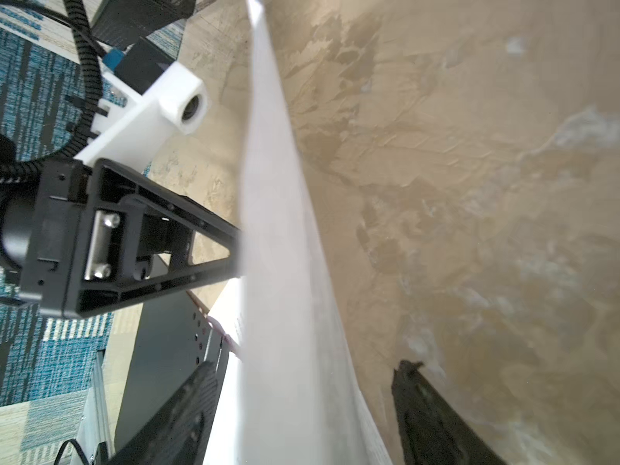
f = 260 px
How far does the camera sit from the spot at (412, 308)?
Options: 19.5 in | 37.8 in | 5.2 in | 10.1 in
5.2 in
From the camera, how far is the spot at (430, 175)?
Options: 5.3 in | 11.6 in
5.3 in
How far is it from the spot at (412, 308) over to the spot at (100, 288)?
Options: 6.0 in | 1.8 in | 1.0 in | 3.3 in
6.0 in
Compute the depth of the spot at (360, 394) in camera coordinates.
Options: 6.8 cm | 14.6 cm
14.6 cm
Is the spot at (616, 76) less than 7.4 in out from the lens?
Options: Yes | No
Yes
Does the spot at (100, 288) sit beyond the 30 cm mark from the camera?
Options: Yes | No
No
